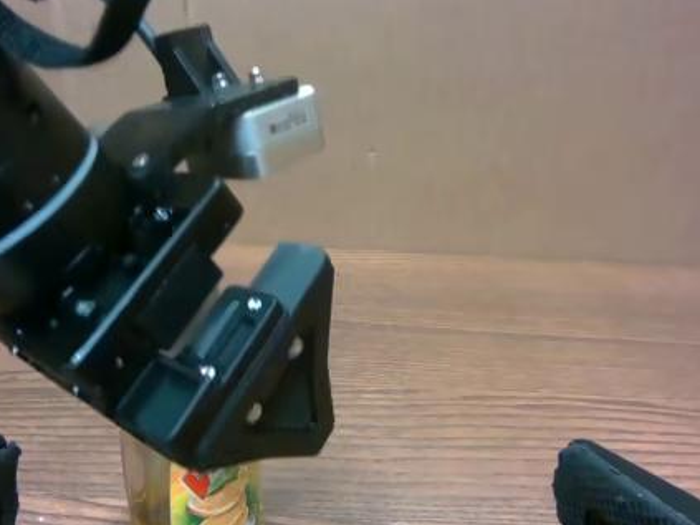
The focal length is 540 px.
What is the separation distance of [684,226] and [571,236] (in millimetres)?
118

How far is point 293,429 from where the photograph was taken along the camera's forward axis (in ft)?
0.564

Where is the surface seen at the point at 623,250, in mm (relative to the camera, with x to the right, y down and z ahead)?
(308, -13, 638)

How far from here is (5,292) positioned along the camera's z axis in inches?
5.21

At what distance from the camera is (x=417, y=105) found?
567 mm

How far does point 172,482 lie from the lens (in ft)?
0.676

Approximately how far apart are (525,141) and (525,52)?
0.293ft

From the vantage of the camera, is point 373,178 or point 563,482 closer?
point 563,482

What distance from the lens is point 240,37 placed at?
1.765ft

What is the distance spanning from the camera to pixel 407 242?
2.084ft

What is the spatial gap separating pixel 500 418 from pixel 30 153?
346 millimetres

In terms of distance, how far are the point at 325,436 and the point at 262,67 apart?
0.454 meters

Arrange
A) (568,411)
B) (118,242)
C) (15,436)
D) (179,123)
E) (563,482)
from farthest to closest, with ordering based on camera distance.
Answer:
(568,411), (15,436), (179,123), (118,242), (563,482)

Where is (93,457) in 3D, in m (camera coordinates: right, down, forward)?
(-0.162, 0.123, 0.323)

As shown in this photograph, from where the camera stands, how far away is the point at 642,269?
2.062ft

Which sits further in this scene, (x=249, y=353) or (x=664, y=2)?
(x=664, y=2)

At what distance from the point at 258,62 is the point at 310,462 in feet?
1.315

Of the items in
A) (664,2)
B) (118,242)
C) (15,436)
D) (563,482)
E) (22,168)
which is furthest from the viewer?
(664,2)

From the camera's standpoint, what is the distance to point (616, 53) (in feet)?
1.789

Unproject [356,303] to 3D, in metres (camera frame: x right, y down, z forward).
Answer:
(0.005, 0.040, 0.521)

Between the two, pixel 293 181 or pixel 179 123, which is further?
pixel 293 181

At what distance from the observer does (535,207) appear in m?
0.615

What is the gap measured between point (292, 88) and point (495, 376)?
0.304 meters
